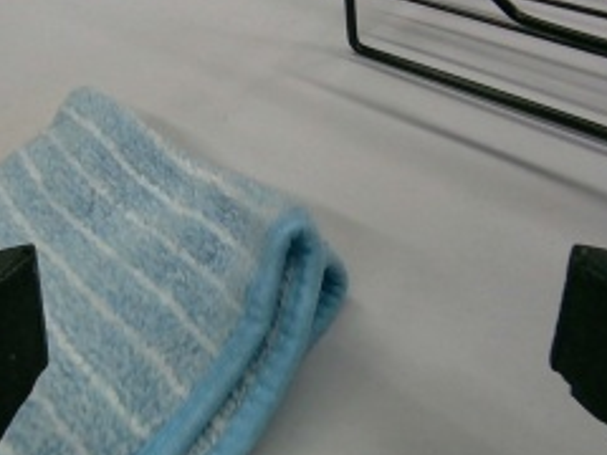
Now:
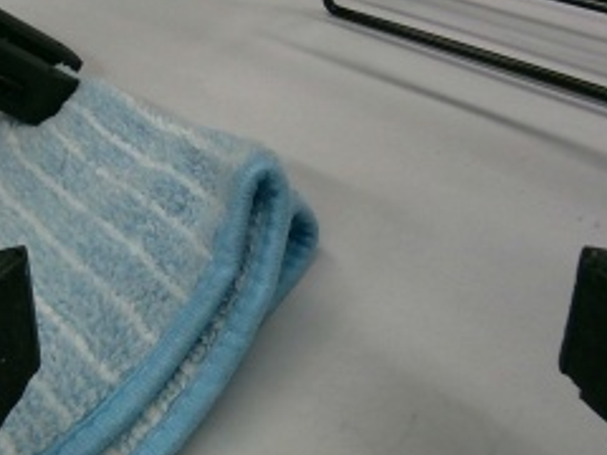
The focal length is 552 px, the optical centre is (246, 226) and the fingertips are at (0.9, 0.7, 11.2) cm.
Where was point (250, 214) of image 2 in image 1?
[282, 270]
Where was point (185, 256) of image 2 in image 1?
[216, 308]
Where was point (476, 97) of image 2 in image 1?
[505, 144]
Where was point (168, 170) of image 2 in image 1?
[197, 217]
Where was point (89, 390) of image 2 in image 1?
[120, 444]
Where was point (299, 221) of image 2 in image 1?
[329, 272]
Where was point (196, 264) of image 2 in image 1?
[227, 317]
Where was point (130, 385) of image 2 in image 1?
[161, 440]
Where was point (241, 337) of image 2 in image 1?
[272, 393]
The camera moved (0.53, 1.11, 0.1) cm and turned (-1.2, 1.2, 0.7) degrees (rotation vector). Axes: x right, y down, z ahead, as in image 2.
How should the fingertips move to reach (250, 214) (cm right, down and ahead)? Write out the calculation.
In image 1: (282, 270)
Lens distortion: small
Corrected for the turn = (282, 270) rotated by (1.2, -1.2, -0.7) degrees = (271, 258)
Parallax in y = 258 - 214 = 44 px
Pixels from centre = 258 - 226 = 32 px
Depth = (focal length * move down - pixels from centre * move ahead) / parallax = (552 * 1.11 - 32 * 0.1) / 44 = (612.72 - 3.2) / 44 = 609.52 / 44 = 13.9 cm
Right of the camera = (x - centre x) * depth / focal length = (250 - 246) * 13.9 / 552 = 0.1 cm
Down from the camera = (y - centre y) * depth / focal length = (214 - 226) * 13.9 / 552 = -0.3 cm
From the fingertips = (right, down, depth) - fingertips = (0.1, -0.3, 13.9) - (0.9, 0.7, 11.2) = (-0.8, -1.0, 2.7) cm
Would closing now pinch that exact spot? no
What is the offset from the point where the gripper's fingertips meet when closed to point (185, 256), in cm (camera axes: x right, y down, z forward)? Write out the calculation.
In image 1: (216, 308)
Lens distortion: small
Corrected for the turn = (216, 308) rotated by (1.2, -1.2, -0.7) degrees = (205, 297)
Parallax in y = 297 - 256 = 41 px
Pixels from centre = 297 - 226 = 71 px
Depth = (focal length * move down - pixels from centre * move ahead) / parallax = (552 * 1.11 - 71 * 0.1) / 41 = (612.72 - 7.1) / 41 = 605.62 / 41 = 14.8 cm
Right of the camera = (x - centre x) * depth / focal length = (185 - 246) * 14.8 / 552 = -1.6 cm
Down from the camera = (y - centre y) * depth / focal length = (256 - 226) * 14.8 / 552 = 0.8 cm
From the fingertips = (right, down, depth) - fingertips = (-1.6, 0.8, 14.8) - (0.9, 0.7, 11.2) = (-2.5, 0.1, 3.6) cm
Would closing now pinch that exact spot? no
